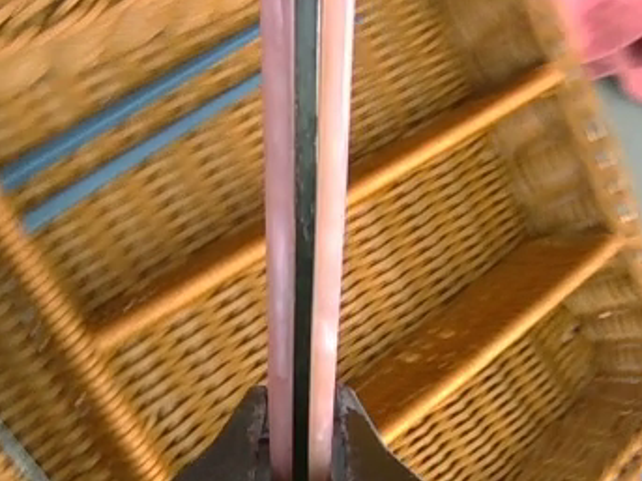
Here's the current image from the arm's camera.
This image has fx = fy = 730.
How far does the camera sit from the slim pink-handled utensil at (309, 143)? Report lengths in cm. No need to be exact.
around 8 cm
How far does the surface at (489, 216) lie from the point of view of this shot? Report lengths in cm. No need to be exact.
around 39 cm
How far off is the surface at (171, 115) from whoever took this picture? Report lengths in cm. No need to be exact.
around 30 cm
